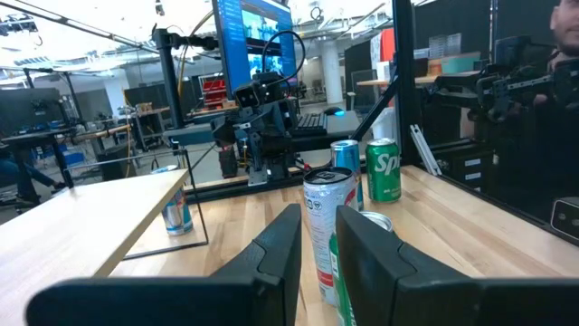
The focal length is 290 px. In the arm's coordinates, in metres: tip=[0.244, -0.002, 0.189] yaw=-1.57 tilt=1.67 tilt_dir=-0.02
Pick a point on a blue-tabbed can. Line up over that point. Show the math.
Blue-tabbed can: at (345, 148)
Where the gripper would land: below the image
Gap right in the image ≈ 0.073 m
Gap up in the image ≈ 0.403 m
Image right, in the arm's axes = (cos(yaw), sin(yaw)) = (cos(-1.57), sin(-1.57)) = (0.001, -1.000)
Image up, in the arm's axes = (-sin(yaw), cos(yaw)) = (1.000, 0.001)
Move = gap right × image right + gap up × image up = 0.073 × (0.001, -1.000) + 0.403 × (1.000, 0.001) = (0.403, -0.073) m
Target = tip + move = (0.244, -0.002) + (0.403, -0.073) = (0.647, -0.075) m
Length of the move = √(0.403² + (-0.073)²) = 0.410 m
Lined up already (within 0.02 m)? 0.410 ≥ 0.02, so no
